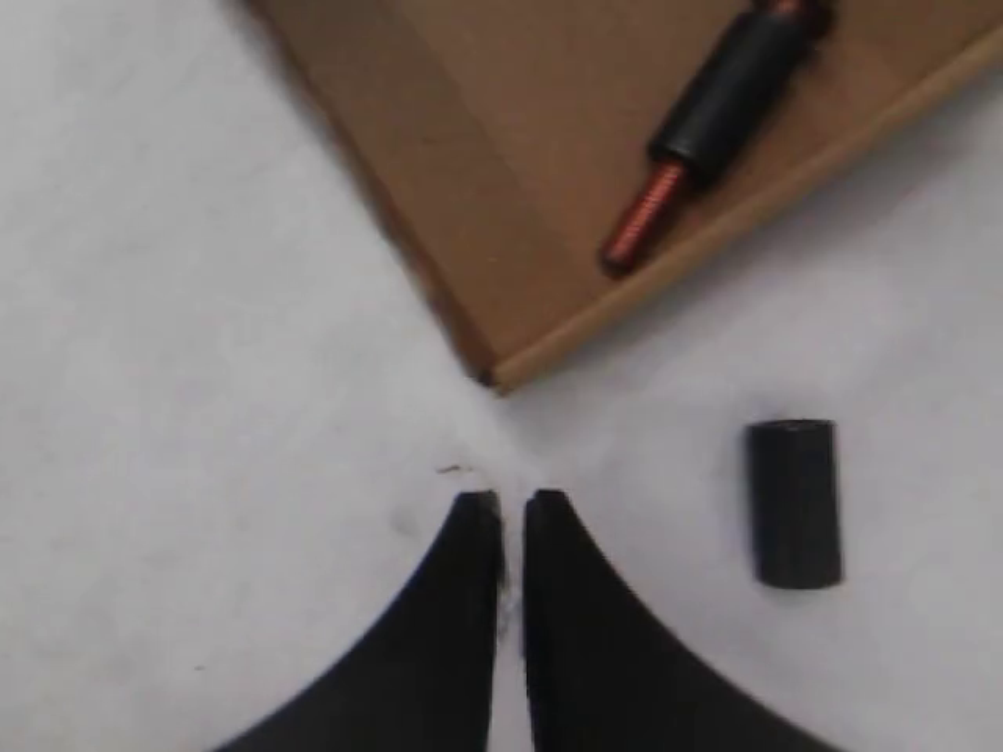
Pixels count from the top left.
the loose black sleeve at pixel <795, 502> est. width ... 0.8 inches
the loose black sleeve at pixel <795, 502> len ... 1.4 inches
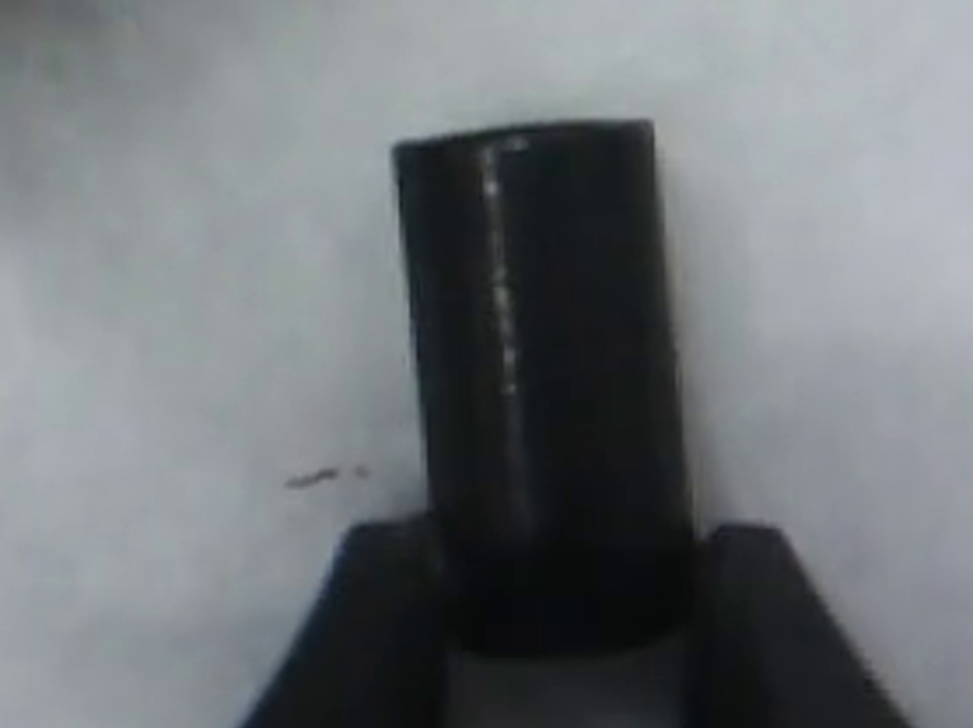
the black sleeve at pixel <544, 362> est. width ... 0.7 inches
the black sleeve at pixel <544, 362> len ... 1.4 inches
